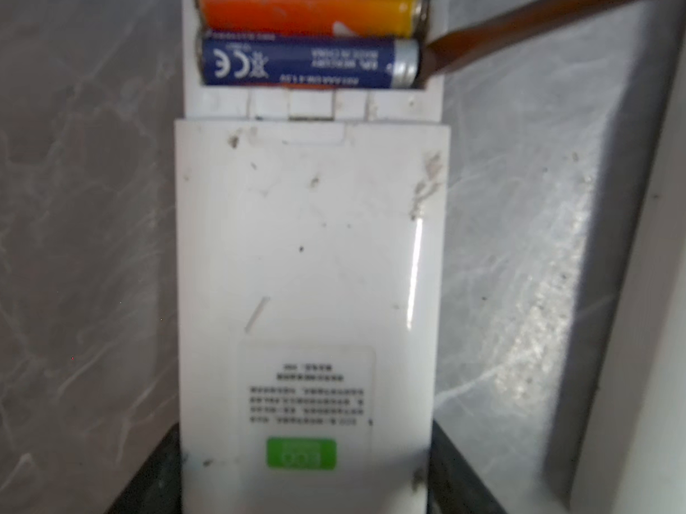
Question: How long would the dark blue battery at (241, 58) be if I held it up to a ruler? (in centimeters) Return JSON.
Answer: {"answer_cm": 4.2}

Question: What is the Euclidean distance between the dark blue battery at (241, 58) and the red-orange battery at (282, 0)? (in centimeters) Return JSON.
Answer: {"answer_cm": 1.3}

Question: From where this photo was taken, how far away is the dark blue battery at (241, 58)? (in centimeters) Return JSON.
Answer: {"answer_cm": 7.4}

